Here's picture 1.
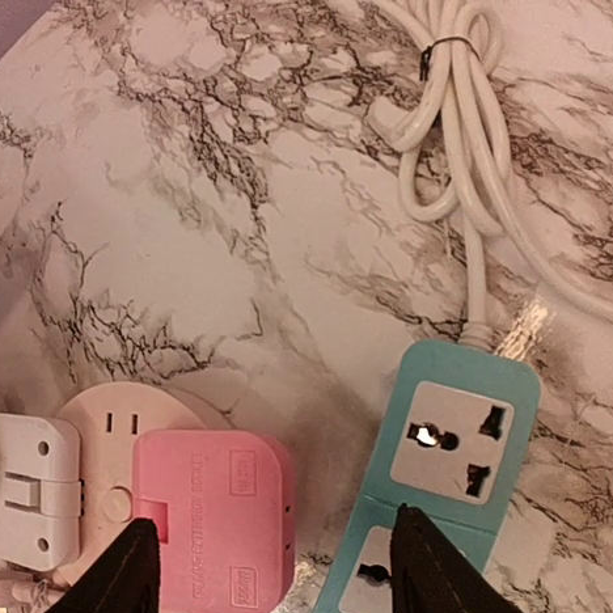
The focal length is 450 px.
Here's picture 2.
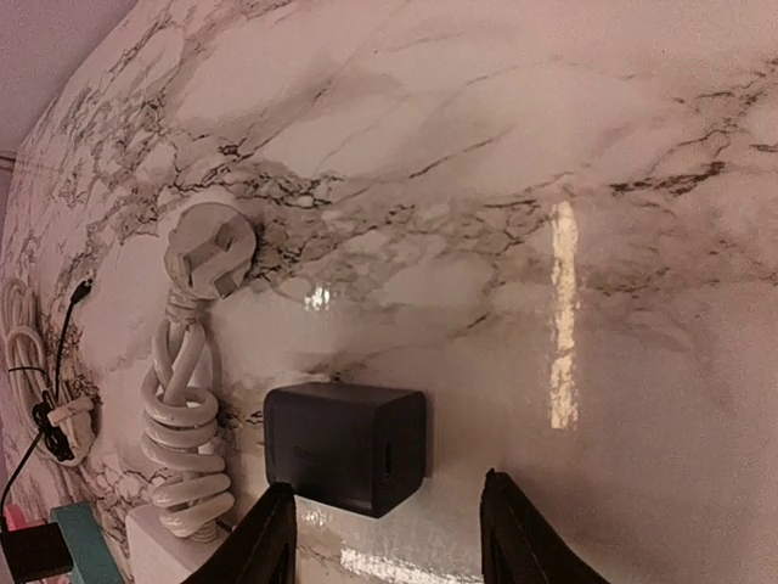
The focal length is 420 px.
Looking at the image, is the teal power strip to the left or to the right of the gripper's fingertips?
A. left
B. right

A

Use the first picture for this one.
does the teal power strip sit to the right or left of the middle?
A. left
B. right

B

